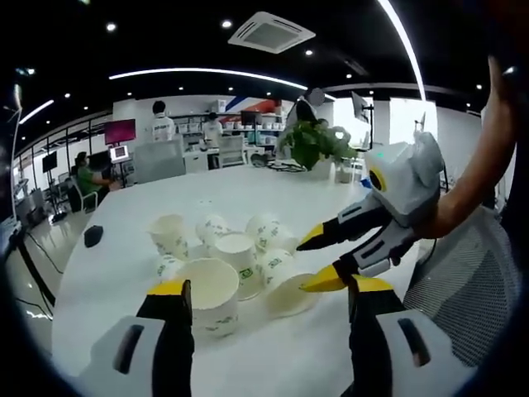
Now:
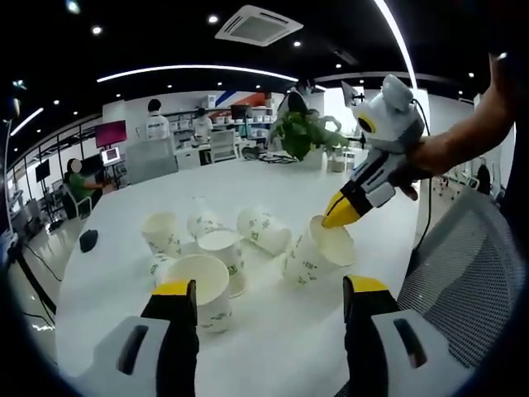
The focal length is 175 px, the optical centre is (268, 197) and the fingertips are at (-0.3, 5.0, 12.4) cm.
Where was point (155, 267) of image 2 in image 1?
[163, 268]
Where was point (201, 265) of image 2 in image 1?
[209, 268]
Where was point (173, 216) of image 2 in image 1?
[181, 218]
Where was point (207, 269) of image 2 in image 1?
[215, 273]
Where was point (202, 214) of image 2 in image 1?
[211, 218]
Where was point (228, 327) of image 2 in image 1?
[234, 331]
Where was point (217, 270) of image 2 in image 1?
[226, 275]
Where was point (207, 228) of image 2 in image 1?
[215, 233]
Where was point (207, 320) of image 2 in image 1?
[213, 323]
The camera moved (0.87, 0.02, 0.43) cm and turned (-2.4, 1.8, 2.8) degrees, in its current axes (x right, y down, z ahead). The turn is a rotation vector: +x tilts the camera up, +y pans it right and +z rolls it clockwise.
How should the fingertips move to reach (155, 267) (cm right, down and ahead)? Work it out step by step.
In image 1: (163, 268)
Lens distortion: too large to triangulate
Estimated depth ≈ 18.8 cm
Right of the camera ≈ -15.4 cm
Down from the camera ≈ 9.5 cm
Offset = (right, down, depth) - fingertips = (-15.4, 9.5, 18.8) - (-0.3, 5.0, 12.4) = (-15.1, 4.5, 6.4) cm
Between the fingers? no
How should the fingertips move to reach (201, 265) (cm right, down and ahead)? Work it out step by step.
In image 1: (209, 268)
Lens distortion: too large to triangulate
Estimated depth ≈ 17.4 cm
Right of the camera ≈ -7.5 cm
Down from the camera ≈ 7.5 cm
Offset = (right, down, depth) - fingertips = (-7.5, 7.5, 17.4) - (-0.3, 5.0, 12.4) = (-7.2, 2.5, 5.0) cm
Between the fingers? no
